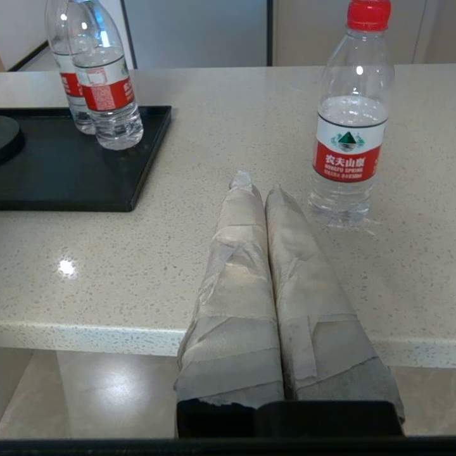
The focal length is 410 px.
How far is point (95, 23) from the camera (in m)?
0.465
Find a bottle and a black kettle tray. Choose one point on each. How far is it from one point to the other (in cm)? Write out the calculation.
Bottle: pixel (360, 71), depth ≈ 32.2 cm
Black kettle tray: pixel (64, 175), depth ≈ 51.2 cm
Gap across the image ≈ 31.7 cm
Depth gap = 51.2 - 32.2 = 19.0 cm
Total distance = sqrt(gap across the image^2 + depth gap^2) = sqrt(31.7^2 + 19.0^2) = 37.0 cm
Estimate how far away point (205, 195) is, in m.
0.471
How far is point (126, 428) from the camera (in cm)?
116.3
